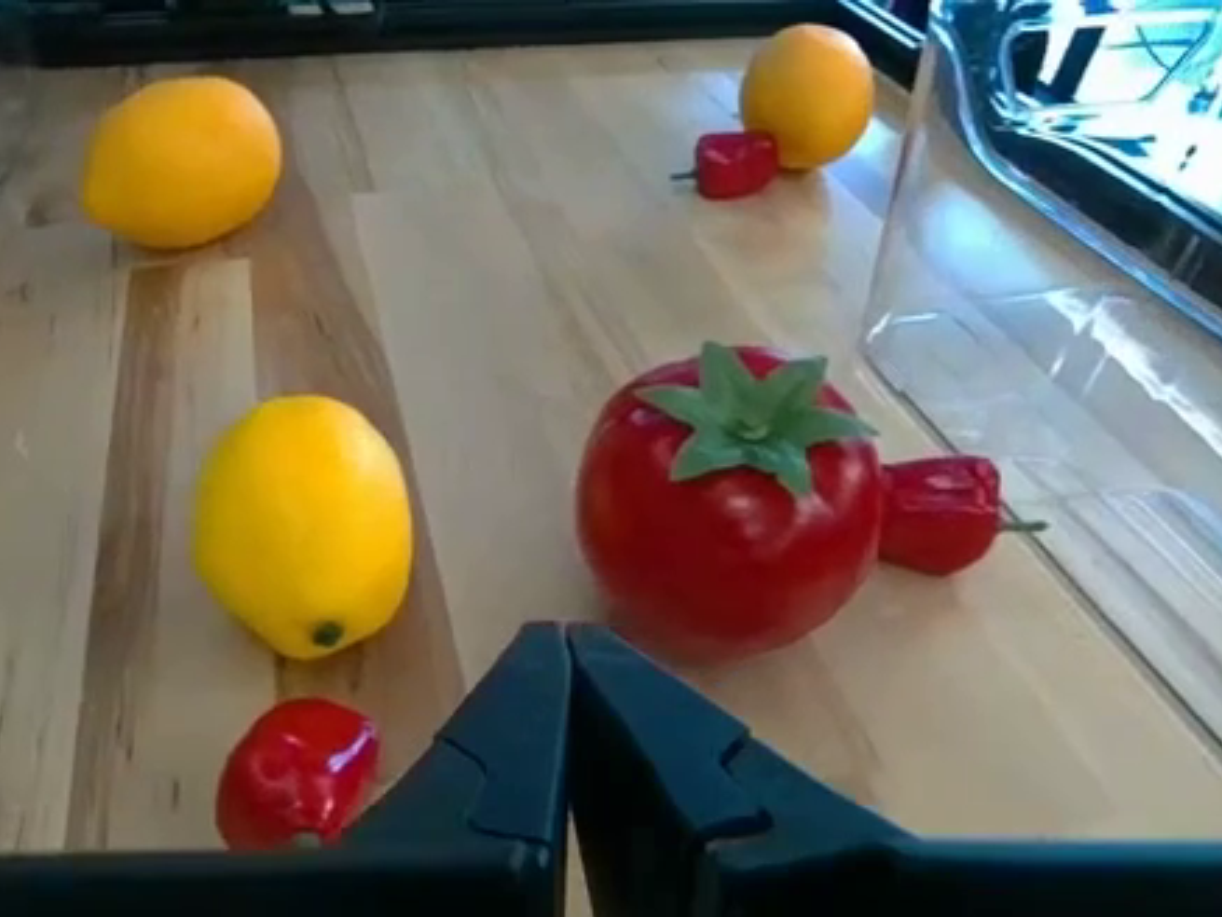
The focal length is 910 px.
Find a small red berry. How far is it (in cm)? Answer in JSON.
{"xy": [292, 770], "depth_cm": 17.6}
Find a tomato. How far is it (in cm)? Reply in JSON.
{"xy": [728, 504], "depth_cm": 18.4}
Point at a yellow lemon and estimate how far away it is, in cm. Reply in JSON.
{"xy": [303, 524], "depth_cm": 19.7}
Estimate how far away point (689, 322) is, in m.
0.330
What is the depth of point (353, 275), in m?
0.346
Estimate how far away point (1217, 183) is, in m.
0.350
